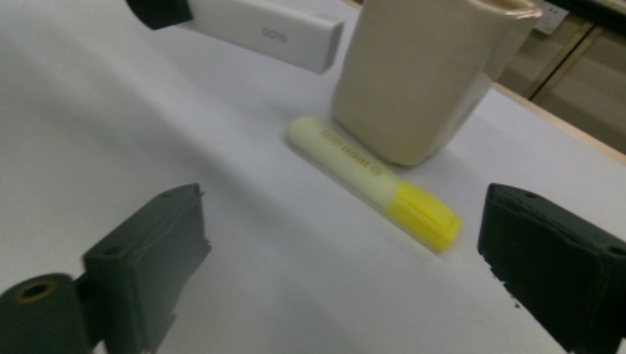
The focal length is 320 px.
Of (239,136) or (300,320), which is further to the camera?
(239,136)

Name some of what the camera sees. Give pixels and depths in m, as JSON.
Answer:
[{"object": "highlighter", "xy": [377, 180], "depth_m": 0.190}]

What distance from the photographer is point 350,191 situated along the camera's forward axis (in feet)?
0.64

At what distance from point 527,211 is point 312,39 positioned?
8.8 cm

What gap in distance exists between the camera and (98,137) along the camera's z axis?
0.18 m

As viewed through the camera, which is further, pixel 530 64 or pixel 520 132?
pixel 530 64

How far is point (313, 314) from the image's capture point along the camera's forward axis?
5.45 inches

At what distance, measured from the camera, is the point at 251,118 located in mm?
221

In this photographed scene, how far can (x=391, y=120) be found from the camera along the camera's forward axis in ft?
0.66

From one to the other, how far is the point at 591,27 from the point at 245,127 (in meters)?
1.44

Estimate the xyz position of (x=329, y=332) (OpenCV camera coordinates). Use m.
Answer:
(0.007, 0.066, 0.135)

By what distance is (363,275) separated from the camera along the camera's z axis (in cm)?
15.8

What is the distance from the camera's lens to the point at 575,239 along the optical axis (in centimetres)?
6.5

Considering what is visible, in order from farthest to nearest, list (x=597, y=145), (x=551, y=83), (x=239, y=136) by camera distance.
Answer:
(x=551, y=83) → (x=597, y=145) → (x=239, y=136)

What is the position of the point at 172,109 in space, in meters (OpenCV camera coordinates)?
(-0.091, -0.043, 0.207)

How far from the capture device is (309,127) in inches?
8.15

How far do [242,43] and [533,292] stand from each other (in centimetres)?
12.5

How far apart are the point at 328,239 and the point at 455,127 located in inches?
4.88
